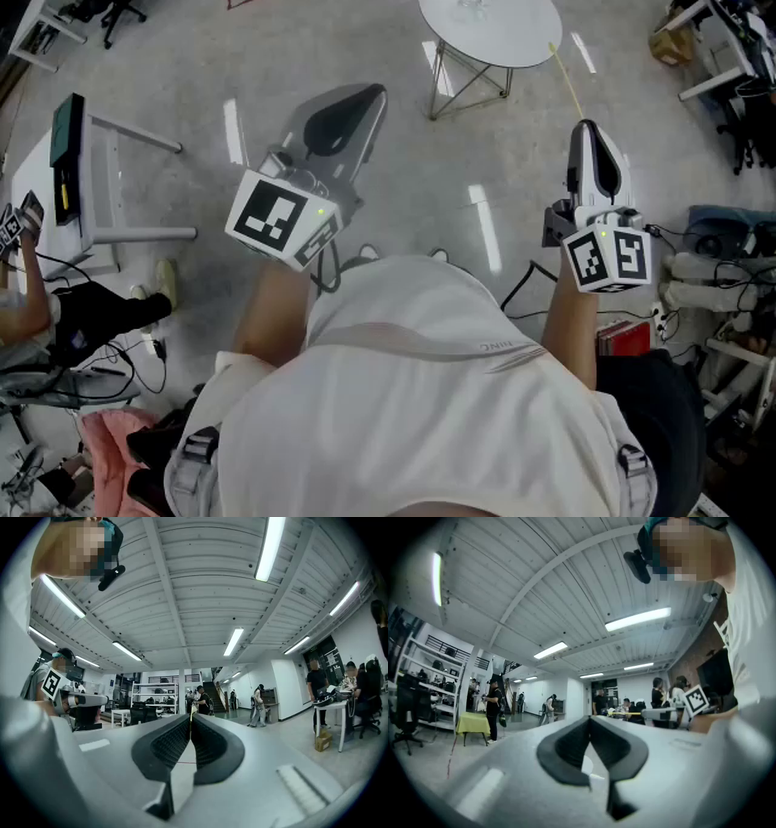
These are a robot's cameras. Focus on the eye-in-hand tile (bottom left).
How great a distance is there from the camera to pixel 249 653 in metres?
3.51

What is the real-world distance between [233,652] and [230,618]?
5.893 ft

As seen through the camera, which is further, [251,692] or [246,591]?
[251,692]

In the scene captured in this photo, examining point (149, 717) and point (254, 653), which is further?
point (254, 653)

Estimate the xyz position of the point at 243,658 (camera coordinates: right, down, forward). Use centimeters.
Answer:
(235.1, -54.6, 395.8)

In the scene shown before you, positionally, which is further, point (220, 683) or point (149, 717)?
point (220, 683)

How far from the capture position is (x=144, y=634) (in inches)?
87.84

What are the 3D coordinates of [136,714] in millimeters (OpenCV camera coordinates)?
(-1471, 1136, 2038)

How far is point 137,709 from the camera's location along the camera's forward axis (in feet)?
6.78

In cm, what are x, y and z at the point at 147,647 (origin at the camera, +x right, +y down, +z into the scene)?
(-151.3, -77.1, 281.7)

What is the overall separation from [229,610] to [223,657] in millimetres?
2400

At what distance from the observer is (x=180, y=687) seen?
3.97 m

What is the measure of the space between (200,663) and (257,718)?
3.20 metres

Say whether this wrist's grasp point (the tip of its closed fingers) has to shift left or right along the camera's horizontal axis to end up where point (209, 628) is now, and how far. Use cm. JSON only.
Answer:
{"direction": "right", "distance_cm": 43.5}

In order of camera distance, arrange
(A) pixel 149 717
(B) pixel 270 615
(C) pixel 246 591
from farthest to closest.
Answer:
(A) pixel 149 717 → (B) pixel 270 615 → (C) pixel 246 591

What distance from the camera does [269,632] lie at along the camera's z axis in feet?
7.41

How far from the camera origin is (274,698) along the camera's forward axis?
269.7 centimetres

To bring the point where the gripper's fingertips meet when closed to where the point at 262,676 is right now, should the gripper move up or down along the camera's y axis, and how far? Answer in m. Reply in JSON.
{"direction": "down", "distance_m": 0.186}

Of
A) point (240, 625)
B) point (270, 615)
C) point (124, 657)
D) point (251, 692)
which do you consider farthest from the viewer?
point (251, 692)

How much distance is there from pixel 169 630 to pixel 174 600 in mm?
941

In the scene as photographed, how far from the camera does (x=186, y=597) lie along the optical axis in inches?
56.96

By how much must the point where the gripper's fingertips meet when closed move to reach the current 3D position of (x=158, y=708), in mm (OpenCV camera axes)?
(-1446, 1551, 3520)

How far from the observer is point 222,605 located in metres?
1.58

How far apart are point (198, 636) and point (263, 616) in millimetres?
1787

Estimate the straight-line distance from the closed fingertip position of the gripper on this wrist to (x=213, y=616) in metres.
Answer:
2.23

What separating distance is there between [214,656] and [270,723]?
345.7cm

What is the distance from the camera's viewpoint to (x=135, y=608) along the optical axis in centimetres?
149.5
